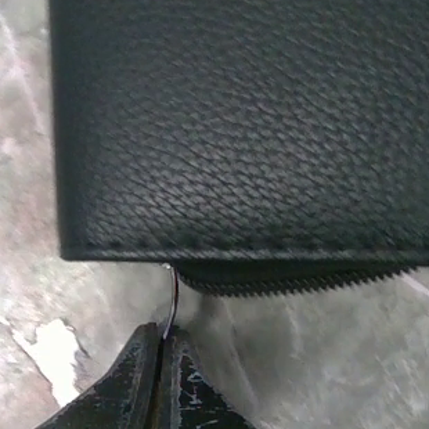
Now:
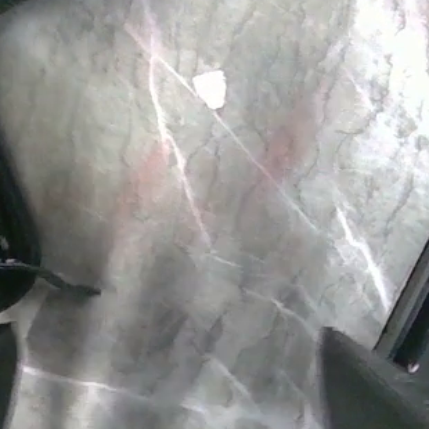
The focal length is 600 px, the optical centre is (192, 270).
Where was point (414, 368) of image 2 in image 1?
out of view
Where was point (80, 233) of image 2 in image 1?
out of view
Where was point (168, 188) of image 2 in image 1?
out of view
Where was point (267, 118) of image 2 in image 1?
out of view
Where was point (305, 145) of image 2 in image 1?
out of view
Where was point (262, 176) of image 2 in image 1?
out of view
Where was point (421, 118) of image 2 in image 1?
out of view
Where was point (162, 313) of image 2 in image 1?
out of view
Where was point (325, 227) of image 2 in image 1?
out of view
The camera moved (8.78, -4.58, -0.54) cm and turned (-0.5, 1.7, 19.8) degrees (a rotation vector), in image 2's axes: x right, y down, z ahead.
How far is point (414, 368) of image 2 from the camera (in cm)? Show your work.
Same point in image 1: out of view, so can't triangulate
Depth by eye ≈ 16.7 cm
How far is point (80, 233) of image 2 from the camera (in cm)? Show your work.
Same point in image 1: out of view, so can't triangulate
Depth by eye ≈ 16.0 cm
